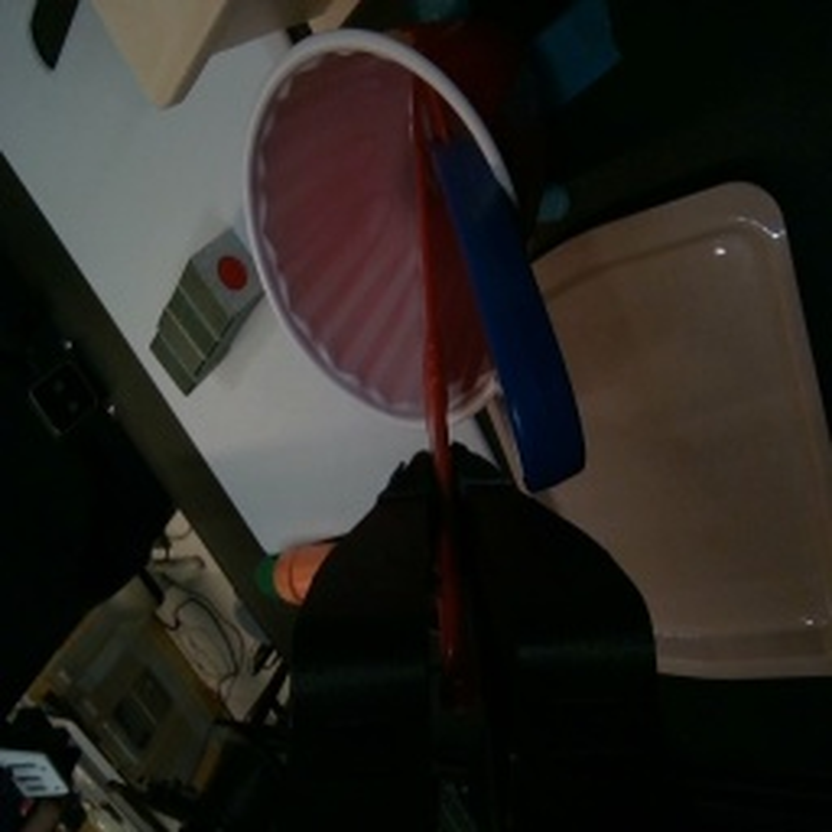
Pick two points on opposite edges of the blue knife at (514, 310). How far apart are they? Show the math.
Real size ≈ 1.3 cm
Opposite edges: (481, 320), (541, 303)
Size in pixels = √((541 - 481)² + (320 - 303)²) = 62 px
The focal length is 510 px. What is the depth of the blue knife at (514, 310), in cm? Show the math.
Distance from the camera = focal length · real size / size in pixels = 510 · 1.3 / 62 = 10.7 cm
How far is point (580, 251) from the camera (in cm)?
24.2
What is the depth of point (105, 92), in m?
0.33
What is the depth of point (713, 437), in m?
0.26
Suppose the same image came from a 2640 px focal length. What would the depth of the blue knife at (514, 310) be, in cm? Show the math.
Distance from the camera = focal length · real size / size in pixels = 2640 · 1.3 / 62 = 55.4 cm
